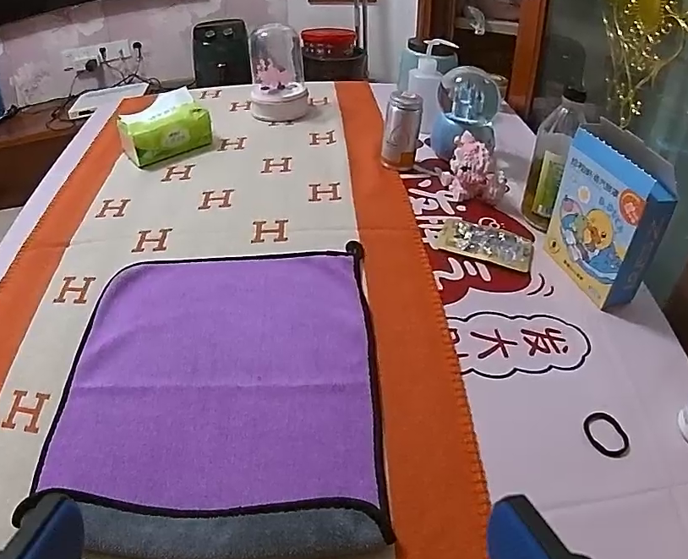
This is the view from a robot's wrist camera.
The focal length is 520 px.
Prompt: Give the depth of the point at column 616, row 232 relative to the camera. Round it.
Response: I'd estimate 51 cm.

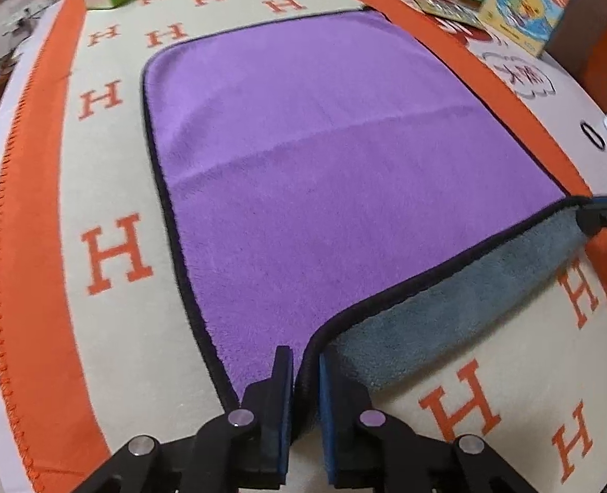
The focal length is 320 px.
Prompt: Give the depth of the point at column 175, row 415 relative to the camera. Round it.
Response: I'd estimate 14 cm.

